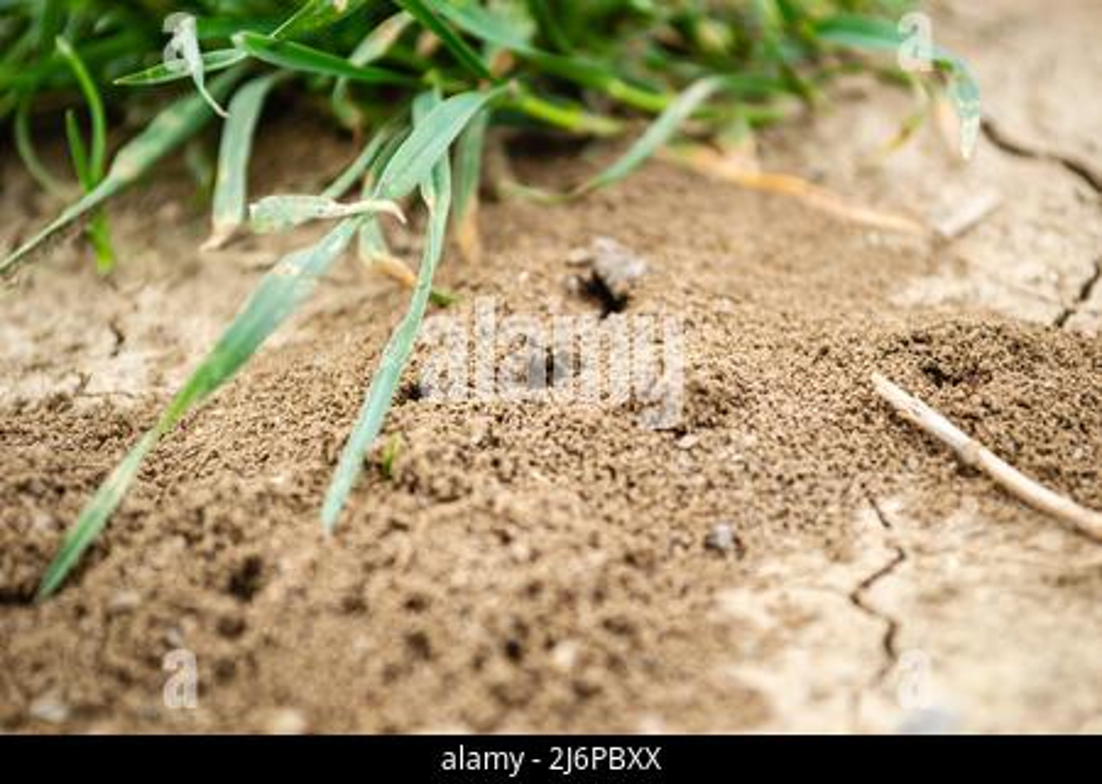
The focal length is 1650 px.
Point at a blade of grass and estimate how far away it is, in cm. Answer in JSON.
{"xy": [268, 317], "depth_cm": 24.5}
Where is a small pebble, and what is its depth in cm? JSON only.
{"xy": [615, 268], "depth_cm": 30.2}
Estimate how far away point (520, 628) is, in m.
0.24
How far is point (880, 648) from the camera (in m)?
0.24
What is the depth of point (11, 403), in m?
0.30
